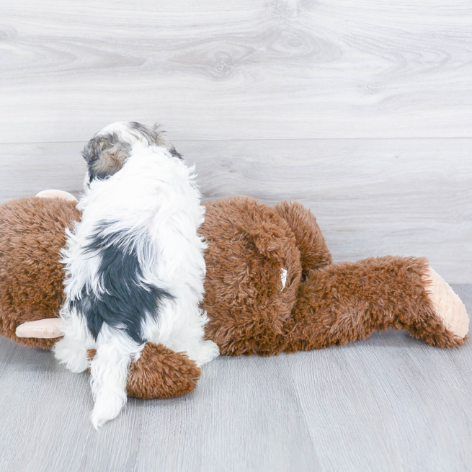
(1) Judging by the image, how wide do you think the white and black puppy located at 132,262 is (cm)? Number only.
Solution: 15.2
(2) How far away from the viewer does the brown stuffed animal sit (cm)? Number only.
Solution: 80.7
